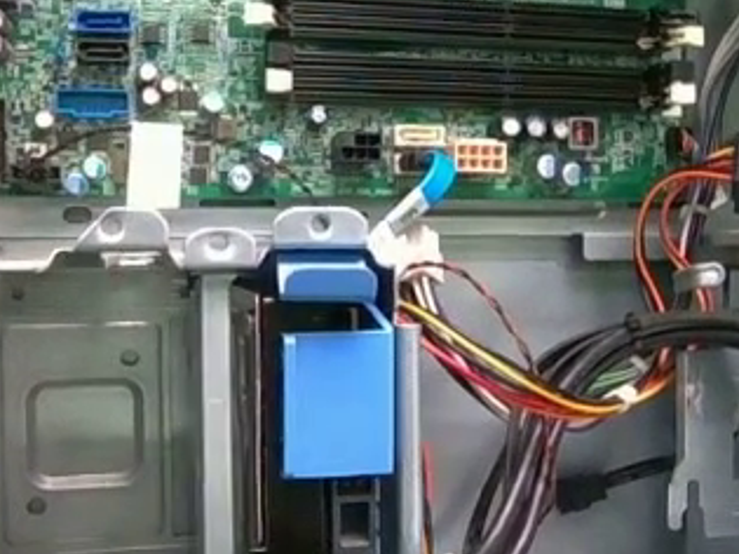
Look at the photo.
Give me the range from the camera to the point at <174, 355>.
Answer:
31.3 cm, roughly.
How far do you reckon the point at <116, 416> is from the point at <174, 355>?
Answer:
It's about 2.8 cm.
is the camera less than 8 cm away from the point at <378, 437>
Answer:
No
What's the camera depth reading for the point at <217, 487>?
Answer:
The camera is 16.6 cm from the point at <217, 487>.
